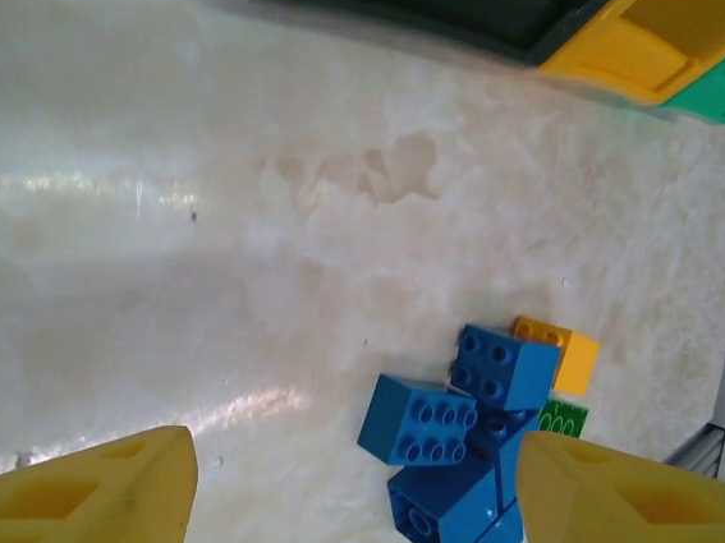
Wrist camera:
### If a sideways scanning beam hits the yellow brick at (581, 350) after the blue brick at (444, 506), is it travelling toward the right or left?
Right

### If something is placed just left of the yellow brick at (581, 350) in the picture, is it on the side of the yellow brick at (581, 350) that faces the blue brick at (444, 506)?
Yes

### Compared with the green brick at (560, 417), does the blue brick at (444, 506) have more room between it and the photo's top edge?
Yes

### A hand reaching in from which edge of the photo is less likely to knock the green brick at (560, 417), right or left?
Left

